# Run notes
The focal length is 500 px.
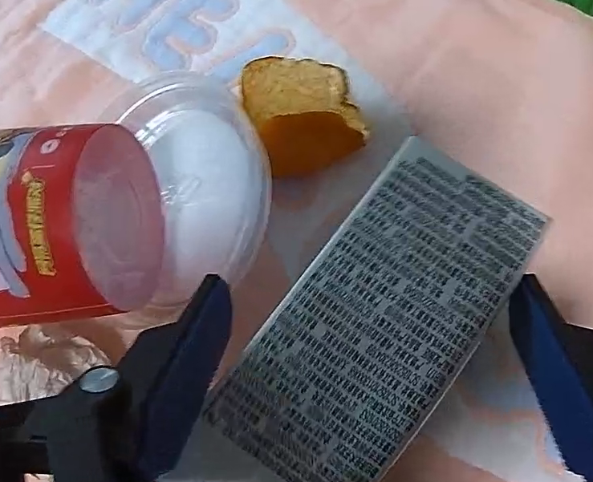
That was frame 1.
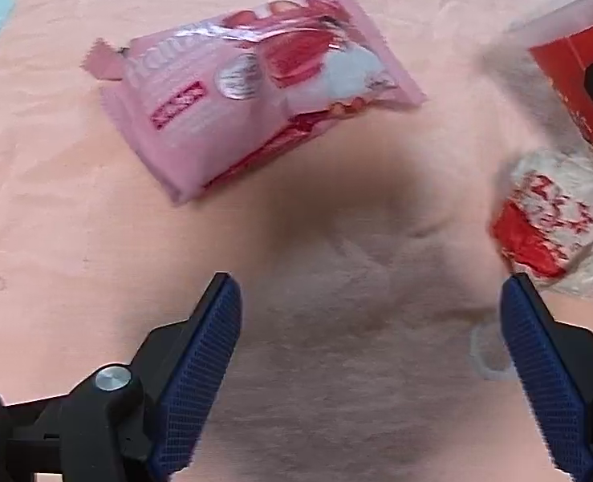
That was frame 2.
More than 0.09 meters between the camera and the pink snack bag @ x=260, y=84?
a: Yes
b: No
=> a: Yes
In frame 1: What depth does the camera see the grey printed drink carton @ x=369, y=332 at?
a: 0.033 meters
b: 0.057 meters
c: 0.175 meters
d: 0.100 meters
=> d: 0.100 meters
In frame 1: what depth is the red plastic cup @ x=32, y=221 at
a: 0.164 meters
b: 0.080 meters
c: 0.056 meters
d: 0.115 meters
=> d: 0.115 meters
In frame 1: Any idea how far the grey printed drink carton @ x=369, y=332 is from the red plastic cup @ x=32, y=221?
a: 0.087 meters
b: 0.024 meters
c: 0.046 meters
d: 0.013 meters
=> a: 0.087 meters
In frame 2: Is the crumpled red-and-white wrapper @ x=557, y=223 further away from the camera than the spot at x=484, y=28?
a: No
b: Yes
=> a: No
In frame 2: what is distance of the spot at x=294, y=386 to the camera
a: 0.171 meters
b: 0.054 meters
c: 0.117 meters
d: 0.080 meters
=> a: 0.171 meters
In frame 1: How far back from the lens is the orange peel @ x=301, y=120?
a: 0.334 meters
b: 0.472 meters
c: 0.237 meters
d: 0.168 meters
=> d: 0.168 meters
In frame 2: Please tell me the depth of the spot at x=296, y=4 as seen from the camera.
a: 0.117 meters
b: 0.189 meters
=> b: 0.189 meters
